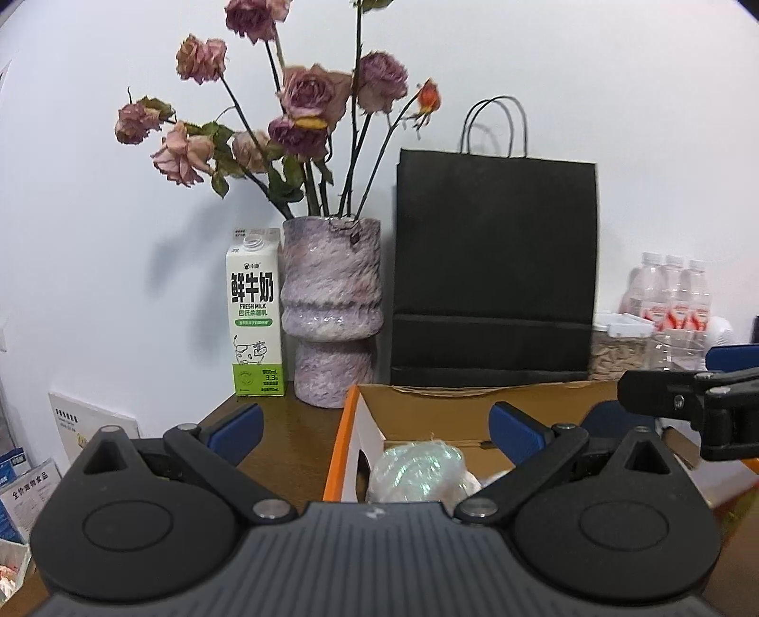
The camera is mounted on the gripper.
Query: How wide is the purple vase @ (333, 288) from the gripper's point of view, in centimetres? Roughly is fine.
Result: ~12 centimetres.
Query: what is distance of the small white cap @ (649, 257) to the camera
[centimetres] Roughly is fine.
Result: ~43 centimetres.
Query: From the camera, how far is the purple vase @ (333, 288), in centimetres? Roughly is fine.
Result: ~41 centimetres.
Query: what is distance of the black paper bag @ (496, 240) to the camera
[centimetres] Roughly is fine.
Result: ~40 centimetres.
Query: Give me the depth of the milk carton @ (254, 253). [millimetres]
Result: ~448 millimetres.
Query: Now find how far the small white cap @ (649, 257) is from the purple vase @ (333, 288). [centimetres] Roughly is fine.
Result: ~49 centimetres.
